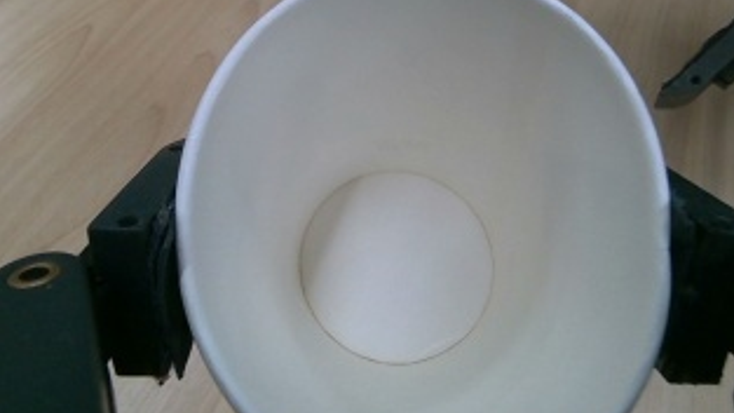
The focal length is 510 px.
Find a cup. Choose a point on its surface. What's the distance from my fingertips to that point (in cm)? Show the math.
Where the fingertips would meet: pixel (387, 169), depth ≈ 11.2 cm
Cup: pixel (420, 195), depth ≈ 12.6 cm
Forward = object depth − fingertip depth = 12.6 − 11.2 = 1.4 cm
Right of the fingertips ≈ 0.9 cm
Down from the fingertips ≈ 0.7 cm
Distance = √(forward² + right² + down²) = √(1.4² + 0.9² + 0.7²) = 1.8 cm
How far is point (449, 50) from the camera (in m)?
0.091
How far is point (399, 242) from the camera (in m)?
0.122
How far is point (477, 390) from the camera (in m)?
0.084
